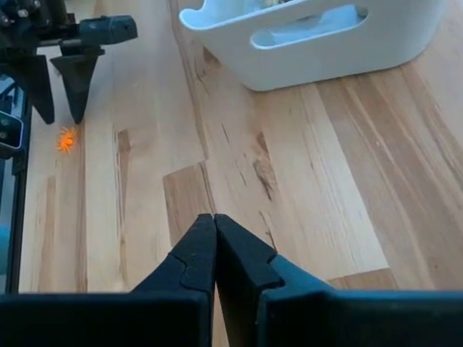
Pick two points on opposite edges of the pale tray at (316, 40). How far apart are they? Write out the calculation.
True size ≈ 13.0 cm
Edge pixels: (204, 45), (427, 45)
Apparent size = 427 - 204 = 223 px
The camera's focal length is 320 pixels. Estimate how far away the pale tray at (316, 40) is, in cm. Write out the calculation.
Distance from the camera = focal length × true size / apparent size = 320 × 13.0 / 223 = 18.7 cm
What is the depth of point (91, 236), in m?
0.282
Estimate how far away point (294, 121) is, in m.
0.216
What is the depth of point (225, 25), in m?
0.166
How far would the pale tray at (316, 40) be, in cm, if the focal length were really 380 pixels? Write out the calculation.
Distance from the camera = focal length × true size / apparent size = 380 × 13.0 / 223 = 22.2 cm
